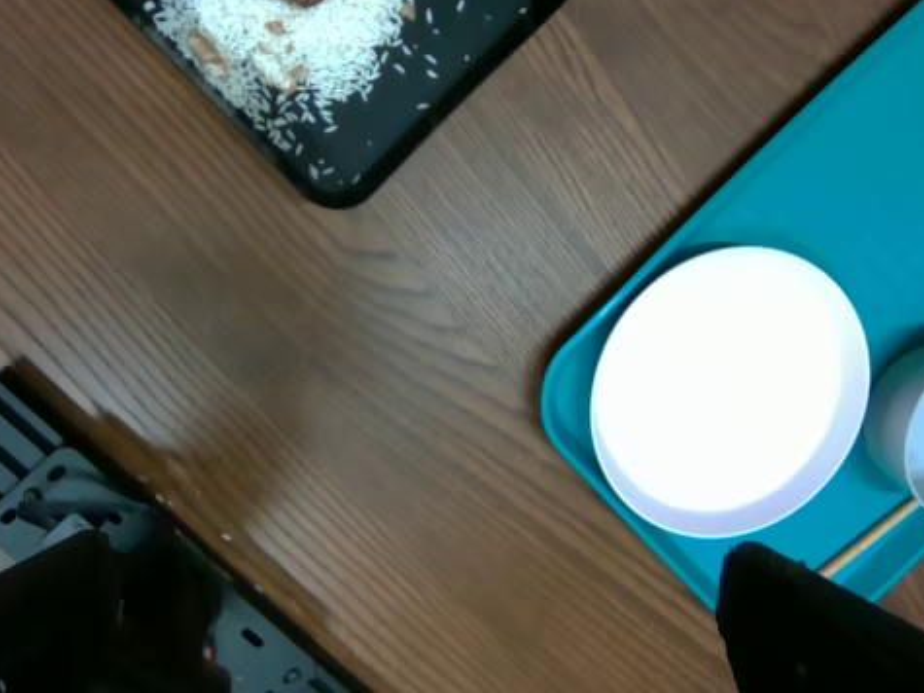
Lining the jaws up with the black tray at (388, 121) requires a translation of 20 millimeters left and 29 millimeters up.
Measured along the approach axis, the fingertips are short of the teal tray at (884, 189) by 334 millimeters.
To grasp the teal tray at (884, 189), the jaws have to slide right.
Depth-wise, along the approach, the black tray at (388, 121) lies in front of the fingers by 298 millimeters.
